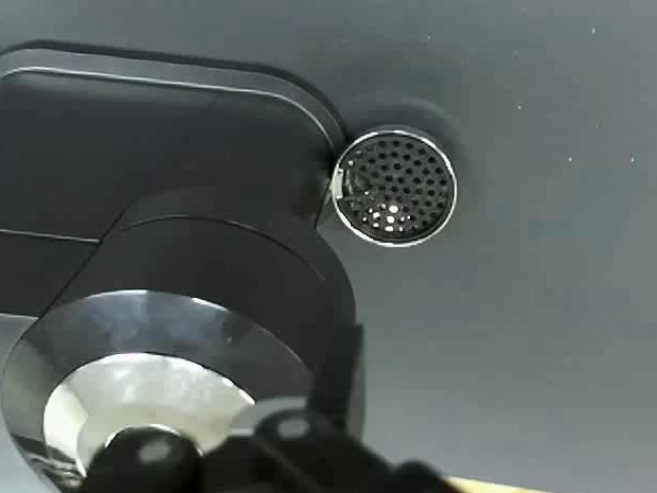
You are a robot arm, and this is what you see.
Could you estimate how far the surface at (587, 346) is from the camera?

61.3 cm.

If you measured from the camera, how much farther would the coffee machine at (195, 147) be than the surface at (154, 260)?

15.4 cm.

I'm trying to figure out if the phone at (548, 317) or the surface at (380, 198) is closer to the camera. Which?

I can't tell, because I don't see any phone.

Where in the image can you see a round drip tray?

(396, 187)

